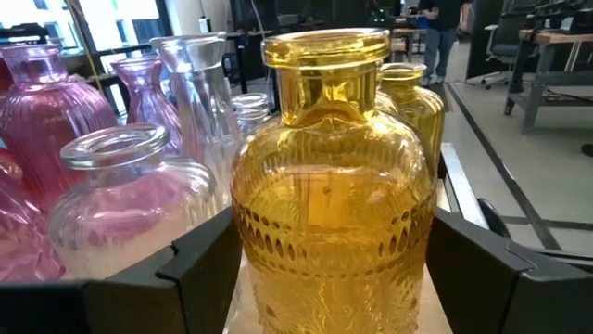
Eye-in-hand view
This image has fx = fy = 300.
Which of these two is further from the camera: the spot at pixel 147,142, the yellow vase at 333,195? The spot at pixel 147,142
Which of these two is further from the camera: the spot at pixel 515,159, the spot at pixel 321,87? The spot at pixel 515,159
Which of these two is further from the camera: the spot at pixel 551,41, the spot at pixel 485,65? The spot at pixel 485,65
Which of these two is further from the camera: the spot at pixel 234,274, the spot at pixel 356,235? The spot at pixel 234,274
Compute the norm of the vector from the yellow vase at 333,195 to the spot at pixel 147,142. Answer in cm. Around 7.3cm
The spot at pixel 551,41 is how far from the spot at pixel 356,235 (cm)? Around 324.5cm
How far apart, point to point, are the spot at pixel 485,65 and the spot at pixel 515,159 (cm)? Around 265.1cm
